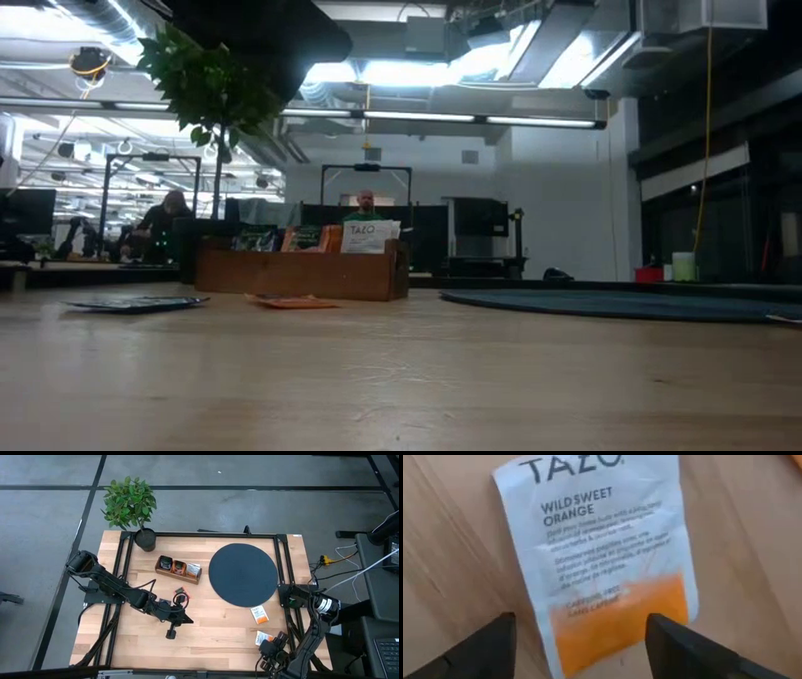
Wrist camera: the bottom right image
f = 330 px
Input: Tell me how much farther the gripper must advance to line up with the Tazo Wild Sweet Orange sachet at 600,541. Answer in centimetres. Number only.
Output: 1.2
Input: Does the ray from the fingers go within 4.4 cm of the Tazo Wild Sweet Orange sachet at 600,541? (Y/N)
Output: Y
